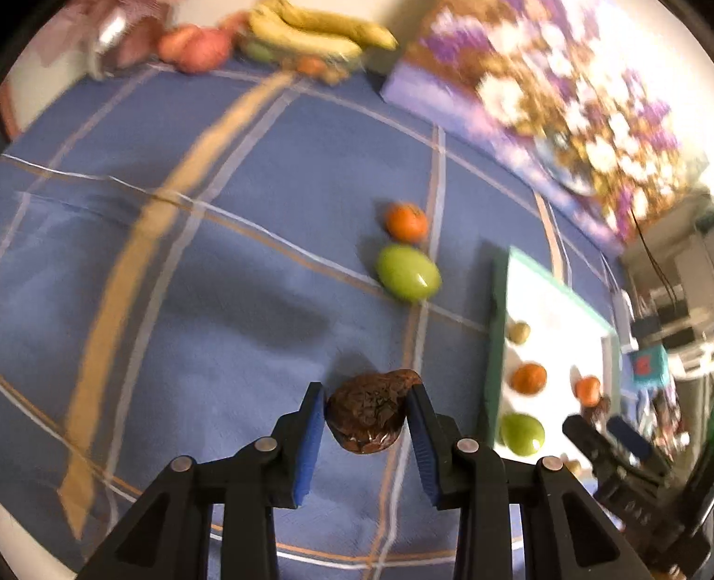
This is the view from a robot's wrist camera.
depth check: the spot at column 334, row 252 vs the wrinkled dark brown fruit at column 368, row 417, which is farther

the spot at column 334, row 252

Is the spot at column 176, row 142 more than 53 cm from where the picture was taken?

no

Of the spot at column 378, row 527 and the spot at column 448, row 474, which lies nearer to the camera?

the spot at column 448, row 474

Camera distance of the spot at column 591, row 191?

approx. 37.1 cm

